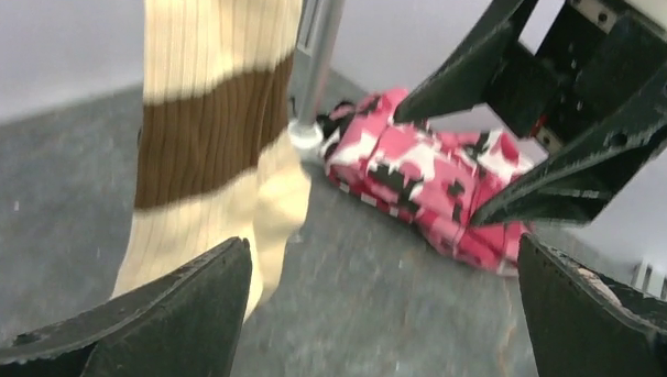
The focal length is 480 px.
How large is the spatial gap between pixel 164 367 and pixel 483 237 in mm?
528

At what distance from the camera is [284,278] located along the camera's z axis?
0.515 meters

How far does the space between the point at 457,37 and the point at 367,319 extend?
1.587 feet

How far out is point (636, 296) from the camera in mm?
88

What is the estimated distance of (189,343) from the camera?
0.348 feet

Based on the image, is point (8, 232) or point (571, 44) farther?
point (8, 232)

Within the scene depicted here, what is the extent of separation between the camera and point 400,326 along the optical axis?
0.506m

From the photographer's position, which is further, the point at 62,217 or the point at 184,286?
the point at 62,217

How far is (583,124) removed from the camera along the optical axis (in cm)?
26.6

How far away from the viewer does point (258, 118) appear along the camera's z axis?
0.883ft

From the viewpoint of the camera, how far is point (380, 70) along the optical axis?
864 millimetres

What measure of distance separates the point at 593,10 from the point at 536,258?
0.192m

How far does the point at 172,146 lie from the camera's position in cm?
22.6

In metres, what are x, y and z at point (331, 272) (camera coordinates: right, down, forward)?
(0.000, 0.094, 0.537)

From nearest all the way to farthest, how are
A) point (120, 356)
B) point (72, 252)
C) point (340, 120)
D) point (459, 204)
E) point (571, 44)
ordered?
1. point (120, 356)
2. point (571, 44)
3. point (72, 252)
4. point (459, 204)
5. point (340, 120)

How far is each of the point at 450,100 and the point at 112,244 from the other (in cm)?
37.1

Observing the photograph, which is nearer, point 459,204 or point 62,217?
point 62,217

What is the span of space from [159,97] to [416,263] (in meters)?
0.426

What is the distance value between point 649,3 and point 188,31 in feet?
0.743

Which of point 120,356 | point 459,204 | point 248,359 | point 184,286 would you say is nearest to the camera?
point 120,356

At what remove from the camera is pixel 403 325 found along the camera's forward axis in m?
0.507

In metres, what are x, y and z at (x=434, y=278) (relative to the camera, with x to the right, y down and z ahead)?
(0.122, 0.109, 0.566)

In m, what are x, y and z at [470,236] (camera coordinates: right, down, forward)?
(0.170, 0.060, 0.574)
